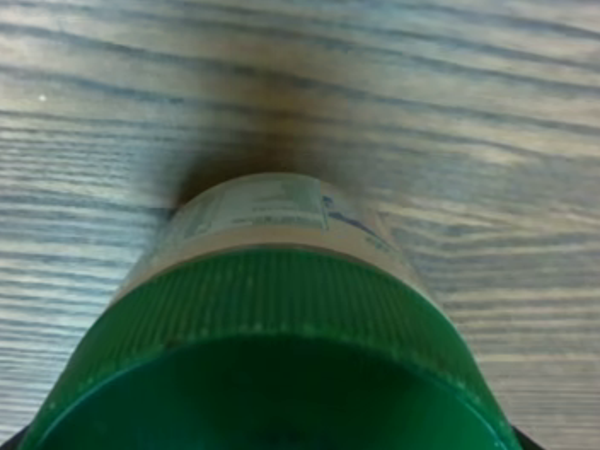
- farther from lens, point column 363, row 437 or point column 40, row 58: point column 40, row 58
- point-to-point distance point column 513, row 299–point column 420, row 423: 0.10 m
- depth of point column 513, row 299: 0.15 m
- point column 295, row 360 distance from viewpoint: 0.06 m
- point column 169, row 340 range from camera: 0.06 m
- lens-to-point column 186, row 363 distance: 0.06 m
